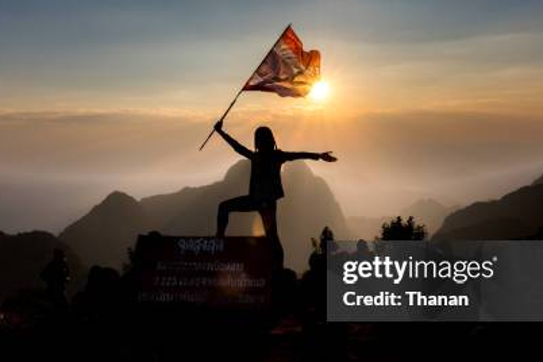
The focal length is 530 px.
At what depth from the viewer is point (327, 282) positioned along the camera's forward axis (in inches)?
546

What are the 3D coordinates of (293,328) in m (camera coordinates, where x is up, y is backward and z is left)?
(-3.69, -13.09, -0.55)

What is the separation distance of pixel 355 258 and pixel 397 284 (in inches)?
102

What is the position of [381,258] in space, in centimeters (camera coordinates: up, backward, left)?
(-201, -1367, -283)

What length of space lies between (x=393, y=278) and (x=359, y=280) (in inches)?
58.8

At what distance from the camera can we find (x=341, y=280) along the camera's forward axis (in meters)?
14.2

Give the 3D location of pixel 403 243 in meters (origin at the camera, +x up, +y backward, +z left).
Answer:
(-1.74, -14.68, -3.63)

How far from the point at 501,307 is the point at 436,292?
1447mm

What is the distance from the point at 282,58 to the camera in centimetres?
1245

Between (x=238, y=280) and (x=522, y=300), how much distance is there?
223 inches

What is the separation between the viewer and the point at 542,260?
11.2 m

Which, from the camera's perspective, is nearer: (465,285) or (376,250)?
(465,285)

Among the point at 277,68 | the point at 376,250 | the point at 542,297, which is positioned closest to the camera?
the point at 542,297

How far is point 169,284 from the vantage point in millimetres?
11036

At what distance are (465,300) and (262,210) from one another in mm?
4766

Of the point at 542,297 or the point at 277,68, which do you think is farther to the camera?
the point at 277,68

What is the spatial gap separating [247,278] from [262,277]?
31cm

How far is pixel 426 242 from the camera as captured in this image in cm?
1297

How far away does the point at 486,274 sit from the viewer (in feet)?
37.4

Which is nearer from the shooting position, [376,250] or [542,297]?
[542,297]

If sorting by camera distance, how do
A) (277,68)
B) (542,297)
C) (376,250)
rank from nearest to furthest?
(542,297) → (277,68) → (376,250)

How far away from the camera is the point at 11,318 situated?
15421 millimetres

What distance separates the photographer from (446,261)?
1193 centimetres
